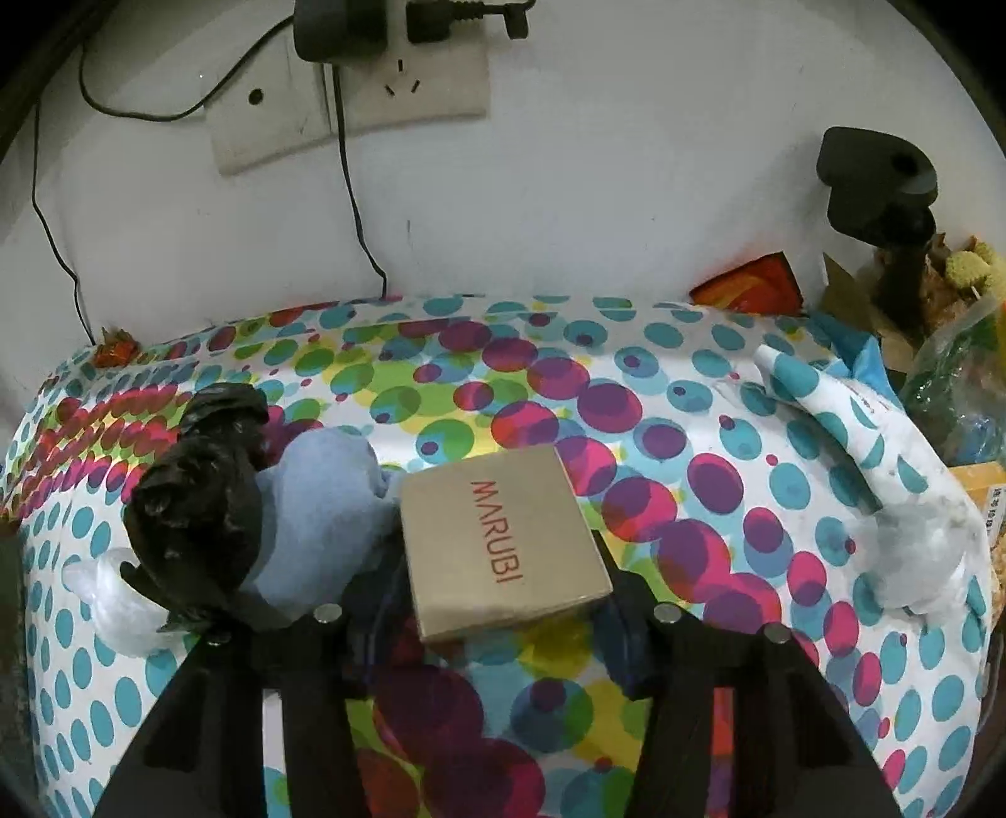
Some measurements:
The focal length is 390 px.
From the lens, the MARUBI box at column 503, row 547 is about 8.4 cm away.
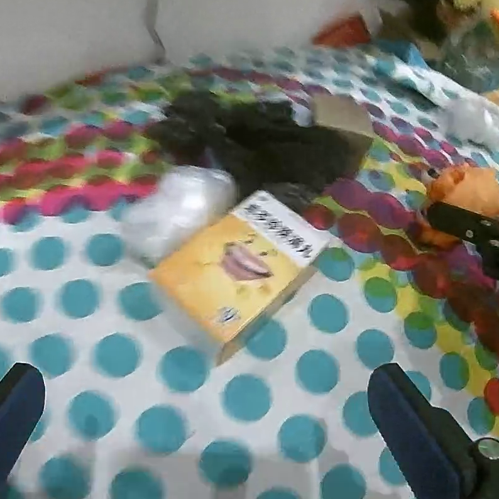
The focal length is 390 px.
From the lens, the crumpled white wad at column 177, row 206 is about 20.2 cm away.
